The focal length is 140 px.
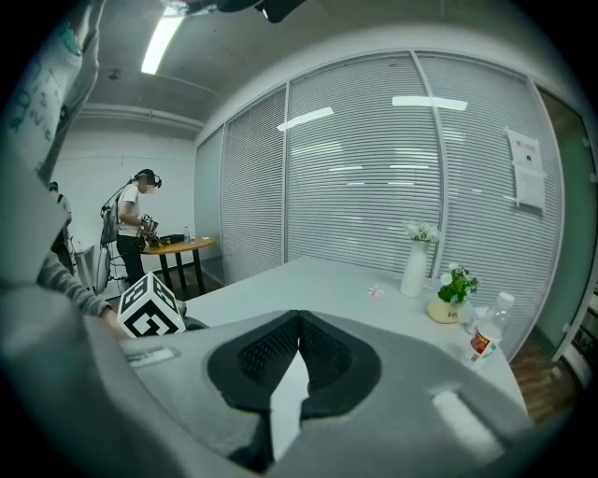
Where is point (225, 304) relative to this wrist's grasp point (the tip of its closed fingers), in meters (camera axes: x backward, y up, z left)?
(-0.340, -0.182, 0.259)

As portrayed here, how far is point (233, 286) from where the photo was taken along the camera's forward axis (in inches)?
23.14

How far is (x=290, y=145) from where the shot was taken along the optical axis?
1.06 m

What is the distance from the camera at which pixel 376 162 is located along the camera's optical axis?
75.9 cm

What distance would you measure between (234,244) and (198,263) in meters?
0.52

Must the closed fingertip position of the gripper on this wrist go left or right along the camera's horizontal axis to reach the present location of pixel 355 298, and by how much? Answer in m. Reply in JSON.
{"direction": "right", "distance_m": 0.230}

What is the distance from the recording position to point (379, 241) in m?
0.82

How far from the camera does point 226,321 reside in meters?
0.36

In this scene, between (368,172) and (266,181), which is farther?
(266,181)

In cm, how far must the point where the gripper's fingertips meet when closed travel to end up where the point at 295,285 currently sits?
54.1

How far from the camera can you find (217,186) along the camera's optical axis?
5.666 ft

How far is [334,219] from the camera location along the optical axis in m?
0.96

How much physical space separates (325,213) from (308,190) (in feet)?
0.73

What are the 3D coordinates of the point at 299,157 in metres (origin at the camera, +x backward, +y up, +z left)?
(-1.037, 0.662, 0.001)

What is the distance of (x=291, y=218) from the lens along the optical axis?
3.782 ft

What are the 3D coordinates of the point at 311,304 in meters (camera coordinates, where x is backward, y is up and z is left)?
(-0.476, -0.234, -0.043)

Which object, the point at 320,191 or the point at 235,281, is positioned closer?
the point at 320,191

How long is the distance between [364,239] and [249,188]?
1.19 meters

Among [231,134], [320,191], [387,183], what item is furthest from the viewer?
[231,134]

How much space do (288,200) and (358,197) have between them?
0.56 metres

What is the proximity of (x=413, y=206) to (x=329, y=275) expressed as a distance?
64.3 cm

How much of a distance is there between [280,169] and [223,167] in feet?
3.35

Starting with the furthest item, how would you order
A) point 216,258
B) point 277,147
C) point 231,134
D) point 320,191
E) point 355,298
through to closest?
point 216,258 > point 231,134 > point 277,147 > point 320,191 > point 355,298

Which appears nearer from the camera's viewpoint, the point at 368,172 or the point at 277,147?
the point at 368,172

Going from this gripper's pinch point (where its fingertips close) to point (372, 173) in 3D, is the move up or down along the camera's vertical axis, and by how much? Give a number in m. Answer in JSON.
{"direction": "up", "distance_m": 0.473}

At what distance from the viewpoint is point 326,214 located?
3.247 feet

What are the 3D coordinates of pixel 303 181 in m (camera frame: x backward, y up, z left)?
(-1.050, 0.453, -0.028)
